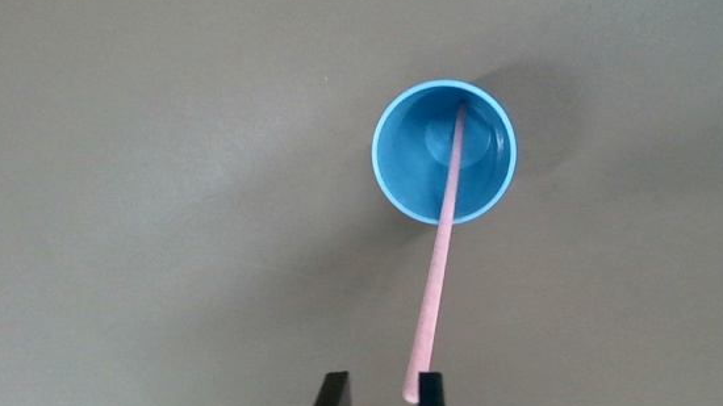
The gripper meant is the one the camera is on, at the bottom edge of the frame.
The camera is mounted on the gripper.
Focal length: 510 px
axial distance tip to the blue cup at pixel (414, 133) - 21.5 centimeters
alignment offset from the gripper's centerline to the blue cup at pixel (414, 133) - right by 1.2 centimeters, up by 9.4 centimeters
